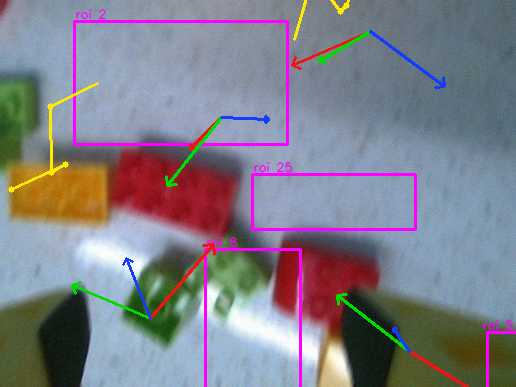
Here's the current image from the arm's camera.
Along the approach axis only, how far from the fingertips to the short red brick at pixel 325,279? Something like 8.0 centimeters.
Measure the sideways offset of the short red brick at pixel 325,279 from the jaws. Looks like 5.2 centimeters right.
